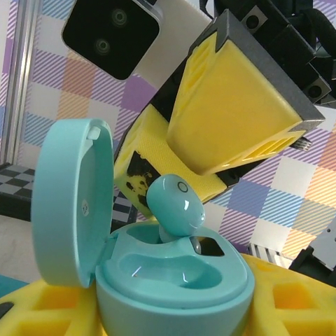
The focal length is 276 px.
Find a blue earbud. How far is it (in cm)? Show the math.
Pixel: (174, 203)
Opposite edges: (157, 178), (193, 232)
Size in pixels = √((193 − 157)² + (232 − 178)²) = 65 px
Physical size ≈ 2.0 cm
Depth = focal length × physical size / size in pixels = 276 × 2.0 / 65 = 8.5 cm
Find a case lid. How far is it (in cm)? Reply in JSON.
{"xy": [67, 203], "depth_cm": 5.2}
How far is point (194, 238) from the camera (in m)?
0.08
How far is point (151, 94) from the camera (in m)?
0.72
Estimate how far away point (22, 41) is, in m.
0.71
